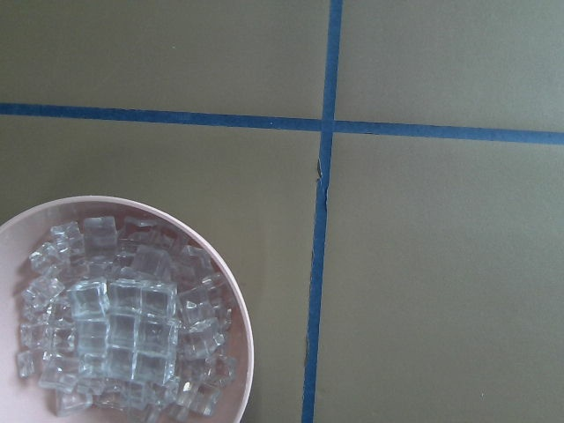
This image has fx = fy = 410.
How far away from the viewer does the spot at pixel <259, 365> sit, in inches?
13.9
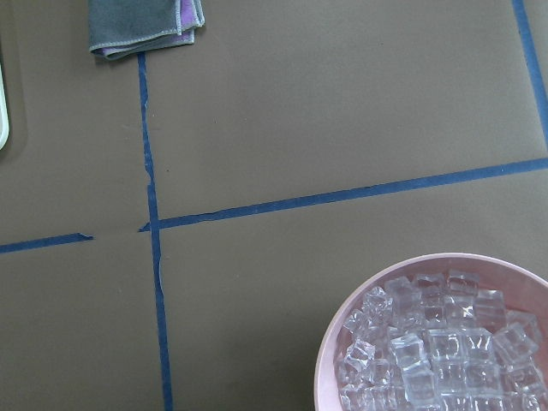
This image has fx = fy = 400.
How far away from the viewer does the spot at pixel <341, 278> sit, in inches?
15.4
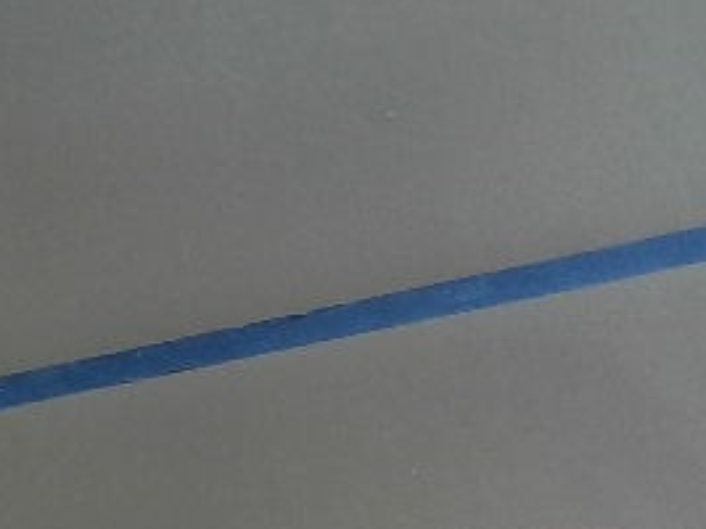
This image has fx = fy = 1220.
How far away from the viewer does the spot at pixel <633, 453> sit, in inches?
14.5
